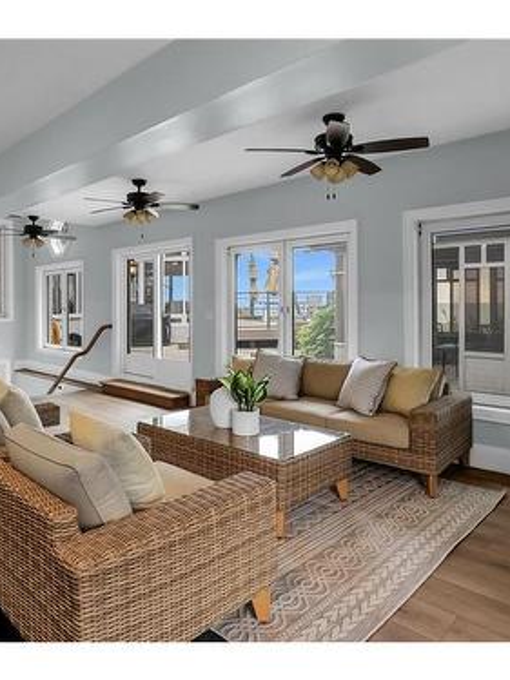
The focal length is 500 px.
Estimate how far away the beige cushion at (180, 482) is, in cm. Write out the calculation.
Opposite edges: (154, 463), (211, 484)
True size ≈ 28.8 cm
Apparent size = √((211 − 154)² + (484 − 463)²) = 61 px
Distance = focal length × true size / apparent size = 500 × 28.8 / 61 = 236.1 cm
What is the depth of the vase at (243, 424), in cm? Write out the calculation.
Opposite edges: (231, 423), (260, 423)
True size ≈ 19.2 cm
Apparent size = 260 − 231 = 29 px
Distance = focal length × true size / apparent size = 500 × 19.2 / 29 = 331.0 cm
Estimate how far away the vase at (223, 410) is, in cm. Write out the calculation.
Opposite edges: (224, 388), (219, 428)
True size ≈ 27.9 cm
Apparent size = √((224 − 219)² + (428 − 388)²) = 40 px
Distance = focal length × true size / apparent size = 500 × 27.9 / 40 = 348.8 cm
